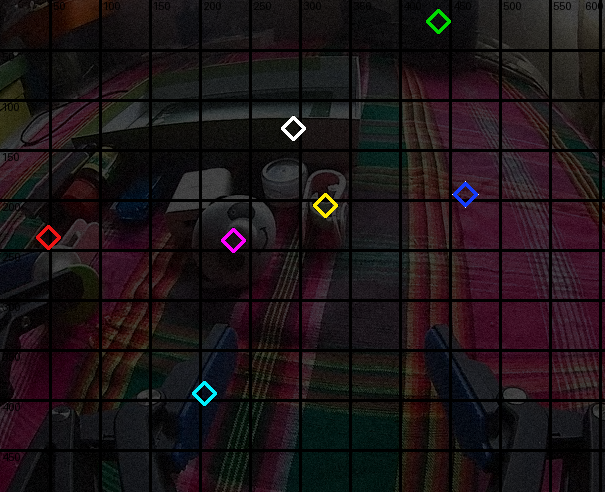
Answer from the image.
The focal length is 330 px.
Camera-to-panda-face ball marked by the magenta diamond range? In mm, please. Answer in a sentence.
The distance from the camera to the panda-face ball marked by the magenta diamond is 148 millimeters.
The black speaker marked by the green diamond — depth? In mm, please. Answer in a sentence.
The black speaker marked by the green diamond appears at a camera distance of 329 millimeters.
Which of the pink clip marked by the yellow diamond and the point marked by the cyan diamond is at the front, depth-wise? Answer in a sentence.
Between the pink clip marked by the yellow diamond and the point marked by the cyan diamond, the one that comes first in depth is the point marked by the cyan diamond.
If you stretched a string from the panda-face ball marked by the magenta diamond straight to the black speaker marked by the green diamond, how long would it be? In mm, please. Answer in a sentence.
The distance of the panda-face ball marked by the magenta diamond from the black speaker marked by the green diamond is about 394 millimeters.
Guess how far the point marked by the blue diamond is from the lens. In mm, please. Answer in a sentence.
In this image, the depth of the point marked by the blue diamond is roughly 190 millimeters.
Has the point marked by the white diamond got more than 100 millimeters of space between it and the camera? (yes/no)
Yes
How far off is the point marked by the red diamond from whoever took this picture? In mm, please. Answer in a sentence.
In this image, the depth of the point marked by the red diamond is roughly 196 millimeters.
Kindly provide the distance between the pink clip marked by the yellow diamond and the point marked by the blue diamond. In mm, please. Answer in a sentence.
The vector from the pink clip marked by the yellow diamond to the point marked by the blue diamond has a length of 94 millimeters.
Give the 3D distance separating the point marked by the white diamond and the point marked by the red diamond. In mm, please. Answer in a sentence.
The Euclidean distance from the point marked by the white diamond to the point marked by the red diamond measures 199 millimeters.
